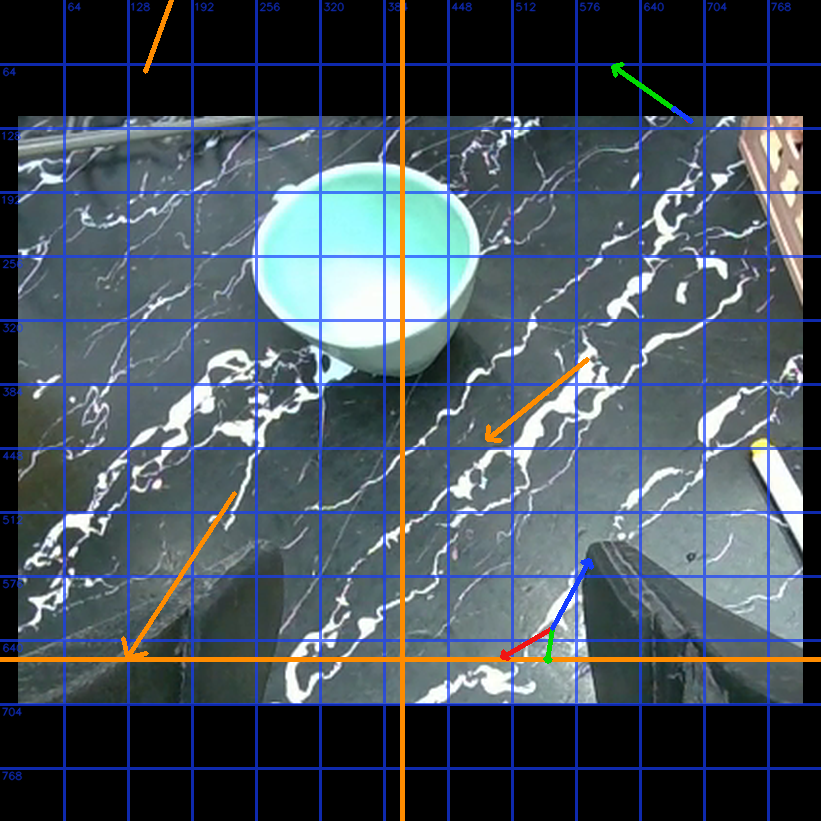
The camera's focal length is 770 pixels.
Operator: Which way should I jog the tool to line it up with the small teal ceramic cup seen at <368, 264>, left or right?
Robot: To grasp the small teal ceramic cup seen at <368, 264>, the jaws have to slide left.
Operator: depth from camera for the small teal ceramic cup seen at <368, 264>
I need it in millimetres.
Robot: Measured from the camera, the small teal ceramic cup seen at <368, 264> is 348 mm away.
